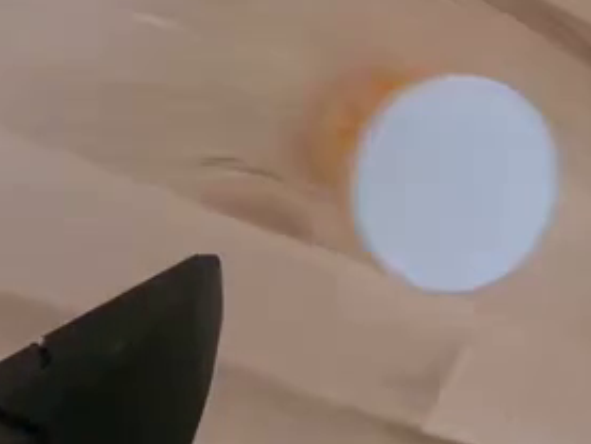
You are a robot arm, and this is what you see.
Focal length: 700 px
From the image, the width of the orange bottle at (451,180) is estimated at 4cm.
